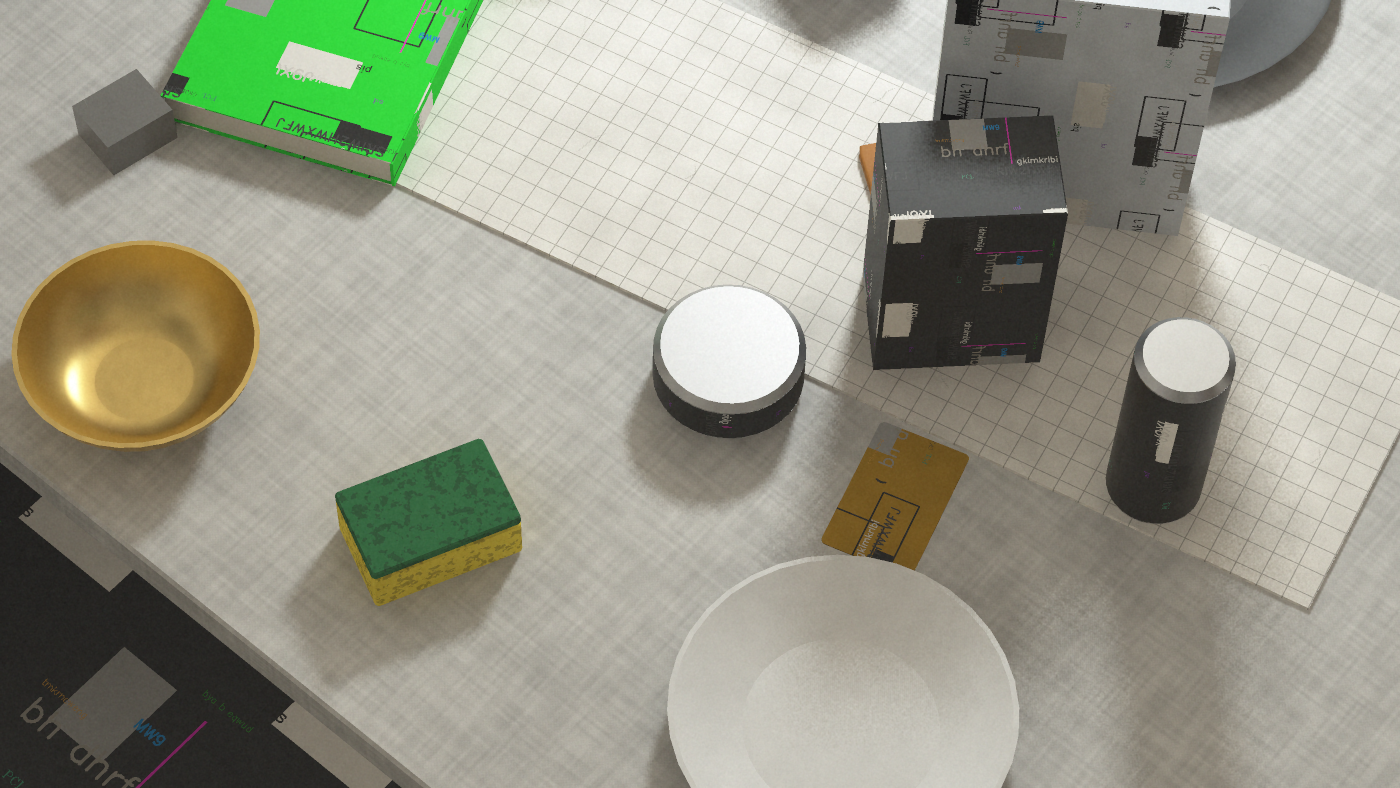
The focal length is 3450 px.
Query: Along the viewing direction, how far away is the block at [125, 121], in metres?
Result: 2.00
Query: What is the depth value of the bowl at [136, 345], in metres?
Result: 1.94
Query: Quick one: depth of the spot at pixel [41, 508], in metres?
Result: 2.69
Query: Depth reading at the can at [729, 361], in metres?
Result: 1.90
Query: Say the depth of the spot at pixel [581, 639]. Use metres.
Result: 1.85
Query: Please compare the spot at pixel [318, 726] and the spot at pixel [128, 250] and say which is nearer to the camera.
Result: spot at pixel [128, 250]
